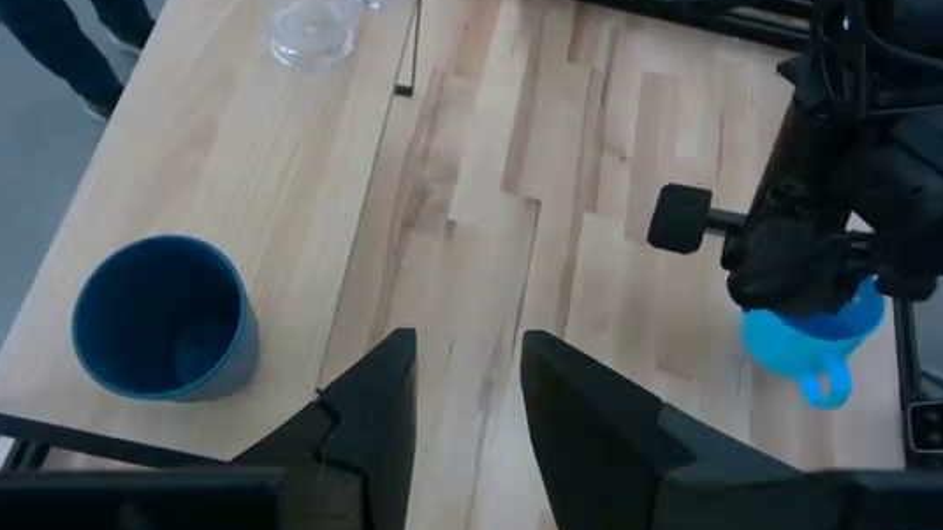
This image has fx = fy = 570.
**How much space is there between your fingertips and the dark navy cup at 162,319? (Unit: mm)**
272 mm

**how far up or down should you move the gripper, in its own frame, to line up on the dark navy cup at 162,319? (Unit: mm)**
down by 92 mm

